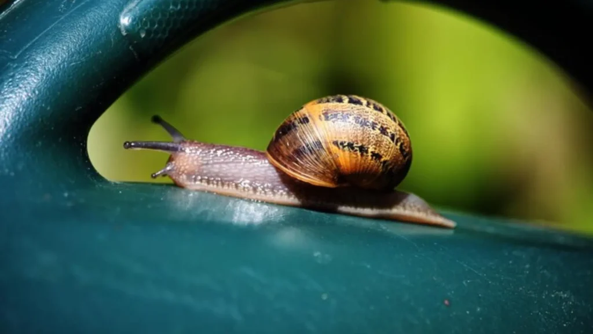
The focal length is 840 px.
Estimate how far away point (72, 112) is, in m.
0.129
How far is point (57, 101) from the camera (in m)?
0.127
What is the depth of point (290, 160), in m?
0.168
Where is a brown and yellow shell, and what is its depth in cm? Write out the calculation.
Pixel: (343, 144)
Opposite edges: (271, 140), (411, 148)
Size in pixels = √((411 − 271)² + (148 − 140)²) = 140 px
Actual size ≈ 2.8 cm
Depth = focal length × actual size ÷ size in pixels = 840 × 2.8 ÷ 140 = 16.8 cm
